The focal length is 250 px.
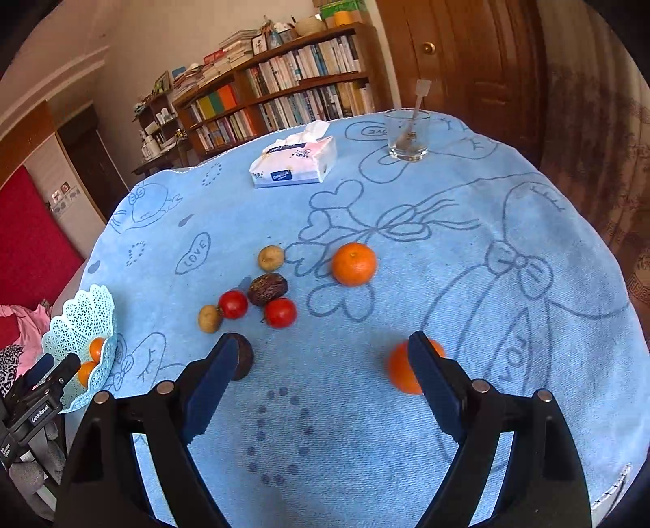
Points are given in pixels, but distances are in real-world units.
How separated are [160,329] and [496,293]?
355 millimetres

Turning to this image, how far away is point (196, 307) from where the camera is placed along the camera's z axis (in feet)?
0.850

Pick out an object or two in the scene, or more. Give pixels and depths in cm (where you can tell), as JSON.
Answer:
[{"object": "spoon", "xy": [407, 134], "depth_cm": 32.1}, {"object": "pale green lattice basket", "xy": [87, 313]}, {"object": "tissue pack", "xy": [295, 161], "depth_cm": 34.7}]

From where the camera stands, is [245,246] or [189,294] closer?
[189,294]

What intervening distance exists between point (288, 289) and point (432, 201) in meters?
0.195

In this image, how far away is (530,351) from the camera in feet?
0.430

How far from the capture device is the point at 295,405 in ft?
0.538

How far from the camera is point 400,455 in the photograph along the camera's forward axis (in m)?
0.120

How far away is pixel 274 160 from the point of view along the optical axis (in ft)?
1.192

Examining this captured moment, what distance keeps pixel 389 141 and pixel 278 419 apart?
399 millimetres

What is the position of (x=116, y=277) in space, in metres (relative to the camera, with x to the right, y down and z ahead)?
(-0.384, 0.017, 0.349)

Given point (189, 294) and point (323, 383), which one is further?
point (189, 294)

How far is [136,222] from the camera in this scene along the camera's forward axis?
0.434 metres

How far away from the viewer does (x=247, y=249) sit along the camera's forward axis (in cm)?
30.3

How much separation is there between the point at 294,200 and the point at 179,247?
0.200 meters

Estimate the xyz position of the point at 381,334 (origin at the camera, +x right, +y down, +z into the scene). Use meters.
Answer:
(0.046, 0.052, 0.186)

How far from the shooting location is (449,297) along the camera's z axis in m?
0.188

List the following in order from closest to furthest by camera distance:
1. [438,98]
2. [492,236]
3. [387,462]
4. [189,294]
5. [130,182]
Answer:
[387,462]
[492,236]
[189,294]
[438,98]
[130,182]
